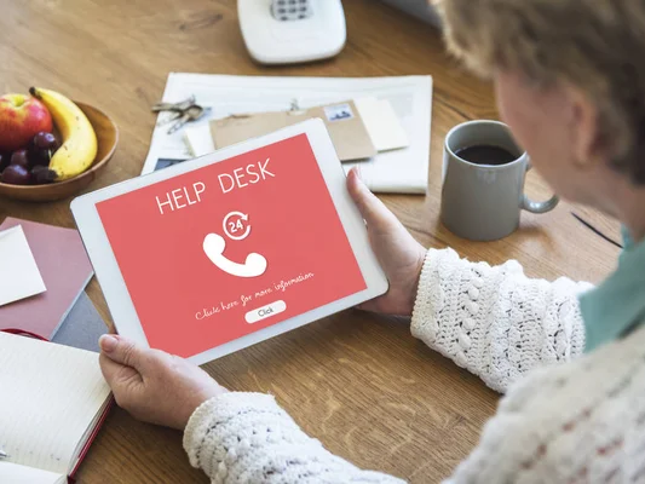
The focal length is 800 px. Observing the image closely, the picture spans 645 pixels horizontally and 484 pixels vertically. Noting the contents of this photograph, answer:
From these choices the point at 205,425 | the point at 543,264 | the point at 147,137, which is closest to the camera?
the point at 205,425

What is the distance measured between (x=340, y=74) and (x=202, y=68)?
0.23m

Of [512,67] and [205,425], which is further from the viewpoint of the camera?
[205,425]

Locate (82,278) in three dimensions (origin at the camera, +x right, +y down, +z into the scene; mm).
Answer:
(-295, 46, 979)

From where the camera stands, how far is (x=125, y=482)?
803 millimetres

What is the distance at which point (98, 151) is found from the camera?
1128 mm

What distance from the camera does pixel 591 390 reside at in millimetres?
566

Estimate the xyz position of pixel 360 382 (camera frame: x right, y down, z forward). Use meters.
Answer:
(0.04, 0.16, 0.88)

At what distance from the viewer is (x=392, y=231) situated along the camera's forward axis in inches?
37.2

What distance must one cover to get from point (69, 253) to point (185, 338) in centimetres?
23

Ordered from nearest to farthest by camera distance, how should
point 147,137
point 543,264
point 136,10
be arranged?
point 543,264 < point 147,137 < point 136,10

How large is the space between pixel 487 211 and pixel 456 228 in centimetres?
5

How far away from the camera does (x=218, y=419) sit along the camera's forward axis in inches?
31.7

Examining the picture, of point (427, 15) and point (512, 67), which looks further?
point (427, 15)

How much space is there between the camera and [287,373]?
90 centimetres

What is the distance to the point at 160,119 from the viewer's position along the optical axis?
1206 mm

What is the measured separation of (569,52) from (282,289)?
0.49 m

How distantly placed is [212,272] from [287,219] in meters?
0.11

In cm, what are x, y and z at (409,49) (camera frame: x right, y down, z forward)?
(15, -32, 133)

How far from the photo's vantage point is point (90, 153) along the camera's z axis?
1.10 meters

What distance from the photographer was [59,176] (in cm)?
107

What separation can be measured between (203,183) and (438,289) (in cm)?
30

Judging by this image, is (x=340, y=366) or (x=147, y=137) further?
(x=147, y=137)
